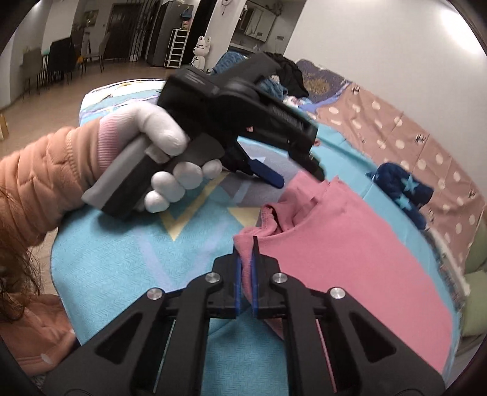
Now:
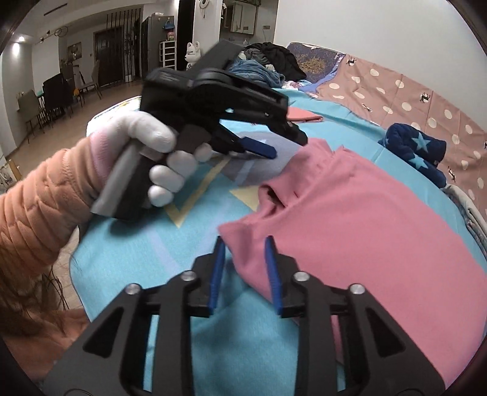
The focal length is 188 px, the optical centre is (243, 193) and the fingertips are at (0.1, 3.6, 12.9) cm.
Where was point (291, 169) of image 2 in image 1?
[290, 194]
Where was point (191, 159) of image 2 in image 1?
[198, 173]
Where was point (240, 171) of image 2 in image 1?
[239, 187]
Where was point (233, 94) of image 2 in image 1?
[258, 112]
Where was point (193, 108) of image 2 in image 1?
[212, 118]
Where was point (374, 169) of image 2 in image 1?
[362, 205]
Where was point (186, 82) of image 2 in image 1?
[211, 88]
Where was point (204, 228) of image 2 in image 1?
[199, 244]
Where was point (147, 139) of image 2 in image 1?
[157, 137]
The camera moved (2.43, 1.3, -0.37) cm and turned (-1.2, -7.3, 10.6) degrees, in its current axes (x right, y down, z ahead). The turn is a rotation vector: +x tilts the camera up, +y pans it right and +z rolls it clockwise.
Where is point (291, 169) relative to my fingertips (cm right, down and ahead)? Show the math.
In image 1: (290, 194)
Lens distortion: small
With the camera's turn undone = (290, 194) rotated by (1.2, 7.3, -10.6) degrees = (315, 179)
Parallax in x = 315 - 291 = 24 px
Pixels from centre = 315 - 243 = 72 px
Depth = (focal length * move right - pixels from centre * move ahead) / parallax = (188 * 2.43 - 72 * (-0.37)) / 24 = (456.84 - (-26.64)) / 24 = 483.48 / 24 = 20.1 cm
Right of the camera = (x - centre x) * depth / focal length = (291 - 243) * 20.1 / 188 = 5.1 cm
Down from the camera = (y - centre y) * depth / focal length = (169 - 193) * 20.1 / 188 = -2.6 cm
From the fingertips = (right, down, depth) - fingertips = (5.1, -2.6, 20.1) - (0.1, 3.6, 12.9) = (5.0, -6.2, 7.2) cm
Would closing now pinch that exact spot? no
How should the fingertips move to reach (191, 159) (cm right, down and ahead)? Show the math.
In image 1: (198, 173)
Lens distortion: small
With the camera's turn undone = (198, 173) rotated by (1.2, 7.3, -10.6) degrees = (219, 176)
Parallax in x = 219 - 191 = 28 px
Pixels from centre = 219 - 243 = -24 px
Depth = (focal length * move right - pixels from centre * move ahead) / parallax = (188 * 2.43 - (-24) * (-0.37)) / 28 = (456.84 - 8.88) / 28 = 447.96 / 28 = 16.0 cm
Right of the camera ≈ -4.6 cm
Down from the camera ≈ -3.0 cm
From the fingertips = (right, down, depth) - fingertips = (-4.6, -3.0, 16.0) - (0.1, 3.6, 12.9) = (-4.7, -6.6, 3.1) cm
Would closing now pinch that exact spot? no
